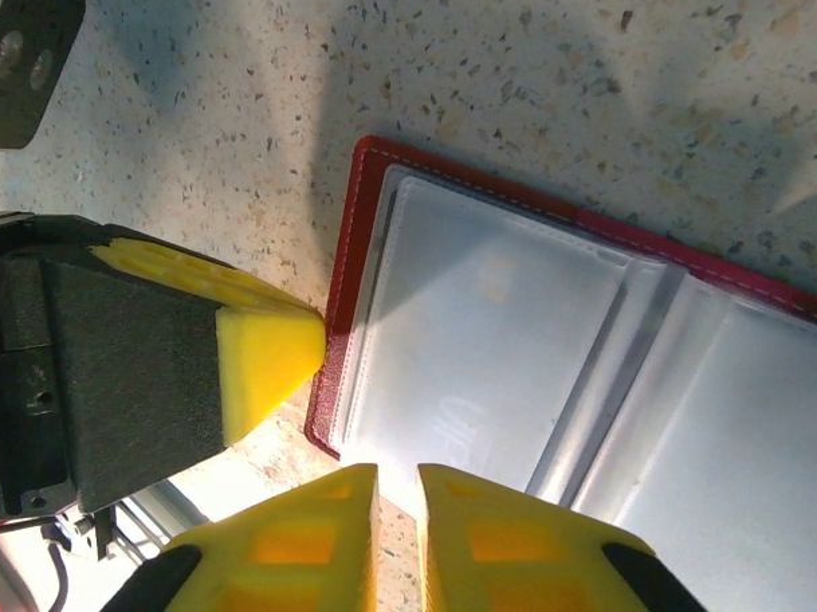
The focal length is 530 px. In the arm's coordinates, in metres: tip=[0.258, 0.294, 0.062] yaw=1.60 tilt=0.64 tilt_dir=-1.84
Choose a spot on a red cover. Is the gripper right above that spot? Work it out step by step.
Red cover: pixel (377, 155)
Where the gripper would land: (494, 401)
Error right in the image ≈ -0.039 m
Error up in the image ≈ 0.056 m
Image right, in the arm's axes = (cos(yaw), sin(yaw)) = (cos(1.60), sin(1.60)) = (-0.029, 1.000)
Image up, in the arm's axes = (-sin(yaw), cos(yaw)) = (-1.000, -0.029)
Move = error right × image right + error up × image up = -0.039 × (-0.029, 1.000) + 0.056 × (-1.000, -0.029) = (-0.055, -0.041) m
New position = tip + move = (0.258, 0.294) + (-0.055, -0.041) = (0.203, 0.253) m
Distance to move = √((-0.055)² + (-0.041)²) = 0.069 m
Lined up (within 0.02 m)? 0.069 ≥ 0.02, so no
